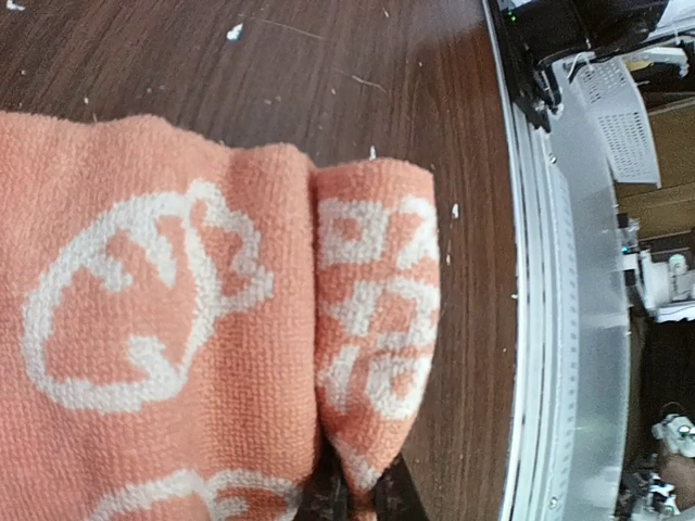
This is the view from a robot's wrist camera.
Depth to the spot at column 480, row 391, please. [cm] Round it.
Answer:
Approx. 16 centimetres
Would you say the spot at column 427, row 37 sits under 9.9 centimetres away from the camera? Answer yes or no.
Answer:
No
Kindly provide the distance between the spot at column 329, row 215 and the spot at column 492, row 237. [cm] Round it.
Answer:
Approx. 13 centimetres
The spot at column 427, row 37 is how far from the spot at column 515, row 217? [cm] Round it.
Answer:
Approx. 12 centimetres
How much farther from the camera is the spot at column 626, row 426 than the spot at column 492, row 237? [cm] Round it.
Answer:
Approx. 32 centimetres
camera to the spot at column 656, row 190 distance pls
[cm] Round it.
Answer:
Approx. 177 centimetres
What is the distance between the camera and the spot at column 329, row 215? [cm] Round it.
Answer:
Approx. 8 centimetres
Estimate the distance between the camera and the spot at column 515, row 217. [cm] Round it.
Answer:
Approx. 21 centimetres
